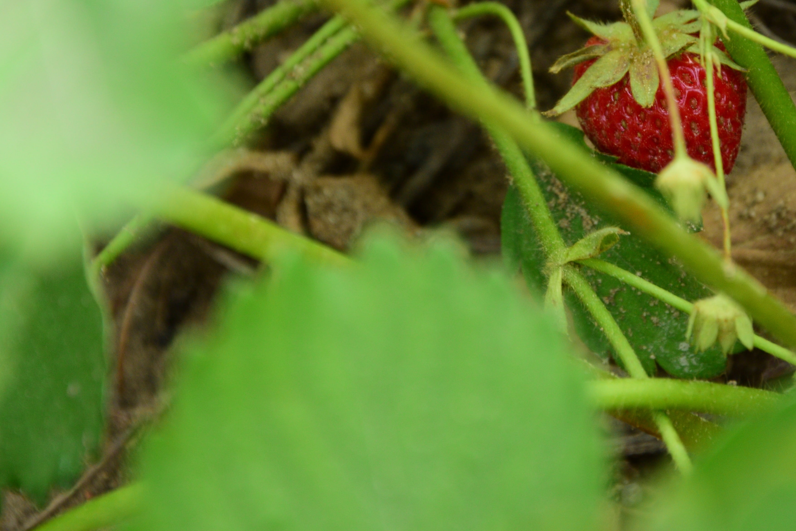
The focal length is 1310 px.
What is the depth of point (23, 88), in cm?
10.1
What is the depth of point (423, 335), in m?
0.12
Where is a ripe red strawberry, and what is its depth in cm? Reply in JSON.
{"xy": [640, 99], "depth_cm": 18.3}
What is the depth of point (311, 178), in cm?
26.7
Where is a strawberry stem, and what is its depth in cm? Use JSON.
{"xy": [627, 360], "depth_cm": 17.1}
